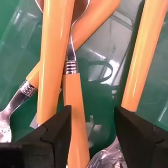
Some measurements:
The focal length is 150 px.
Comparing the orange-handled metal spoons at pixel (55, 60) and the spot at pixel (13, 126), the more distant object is the spot at pixel (13, 126).
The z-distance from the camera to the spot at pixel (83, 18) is 4in.
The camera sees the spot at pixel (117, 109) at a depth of 4in.
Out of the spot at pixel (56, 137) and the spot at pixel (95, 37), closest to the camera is the spot at pixel (56, 137).
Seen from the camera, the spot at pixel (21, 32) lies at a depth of 5in.
